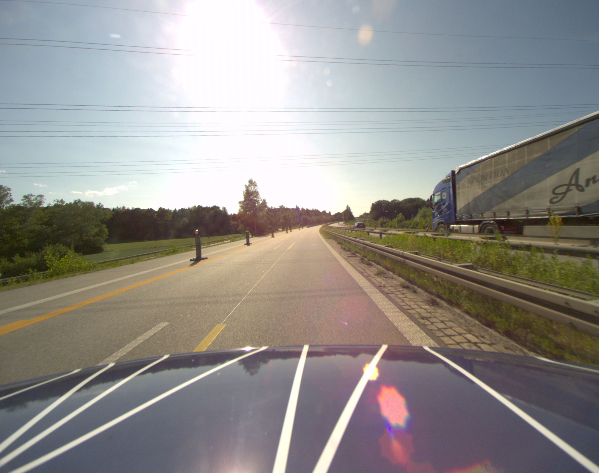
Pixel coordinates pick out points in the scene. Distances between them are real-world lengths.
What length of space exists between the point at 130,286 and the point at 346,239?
36.5 ft

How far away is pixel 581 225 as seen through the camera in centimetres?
778

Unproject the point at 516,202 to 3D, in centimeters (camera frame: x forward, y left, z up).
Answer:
(847, -820, 128)

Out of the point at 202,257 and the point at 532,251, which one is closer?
the point at 532,251

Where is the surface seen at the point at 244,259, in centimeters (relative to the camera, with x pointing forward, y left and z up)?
(1216, 281, -118)

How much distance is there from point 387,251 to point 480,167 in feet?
24.7

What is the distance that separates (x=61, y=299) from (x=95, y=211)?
293ft

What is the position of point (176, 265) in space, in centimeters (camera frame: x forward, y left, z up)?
(1114, 576, -133)

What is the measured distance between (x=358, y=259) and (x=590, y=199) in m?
7.44

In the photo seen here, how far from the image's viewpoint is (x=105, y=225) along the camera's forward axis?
77461mm

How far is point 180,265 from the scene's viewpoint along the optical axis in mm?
10804

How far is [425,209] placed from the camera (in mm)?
45165

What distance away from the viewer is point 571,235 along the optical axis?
24.5 ft

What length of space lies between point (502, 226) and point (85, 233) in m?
92.1

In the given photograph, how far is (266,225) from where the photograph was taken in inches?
2112

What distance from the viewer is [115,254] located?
187 feet

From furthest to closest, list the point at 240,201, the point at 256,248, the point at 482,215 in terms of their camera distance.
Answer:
1. the point at 240,201
2. the point at 256,248
3. the point at 482,215

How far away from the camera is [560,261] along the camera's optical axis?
3640 mm

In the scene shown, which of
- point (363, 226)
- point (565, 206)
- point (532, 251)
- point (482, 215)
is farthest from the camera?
point (363, 226)

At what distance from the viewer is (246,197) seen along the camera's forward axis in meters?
49.3

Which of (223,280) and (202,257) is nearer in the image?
(223,280)

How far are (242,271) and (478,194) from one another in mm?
11107

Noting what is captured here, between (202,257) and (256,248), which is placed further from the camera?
(256,248)
